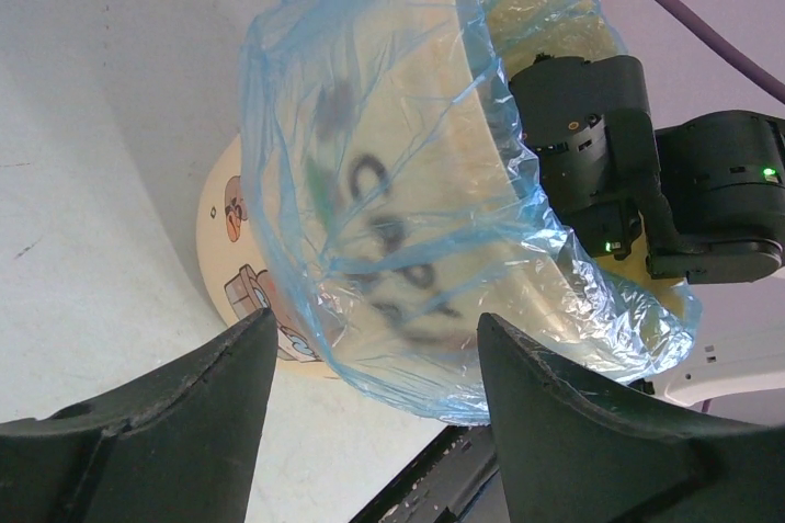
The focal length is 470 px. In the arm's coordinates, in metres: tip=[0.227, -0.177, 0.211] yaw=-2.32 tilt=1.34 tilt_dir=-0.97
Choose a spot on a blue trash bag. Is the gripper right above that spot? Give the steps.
Blue trash bag: at (413, 240)
Going straight down, the gripper lands at: (150, 385)
Error right in the image ≈ 0.013 m
Error up in the image ≈ 0.030 m
Image right, in the arm's axes = (cos(yaw), sin(yaw)) = (cos(-2.32), sin(-2.32)) = (-0.681, -0.732)
Image up, in the arm's axes = (-sin(yaw), cos(yaw)) = (0.732, -0.681)
Move = error right × image right + error up × image up = 0.013 × (-0.681, -0.732) + 0.030 × (0.732, -0.681) = (0.013, -0.030) m
New position = tip + move = (0.227, -0.177) + (0.013, -0.030) = (0.240, -0.207) m
Distance to move = √(0.013² + (-0.030)²) = 0.033 m
Lined up (within 0.02 m)? 0.033 ≥ 0.02, so no
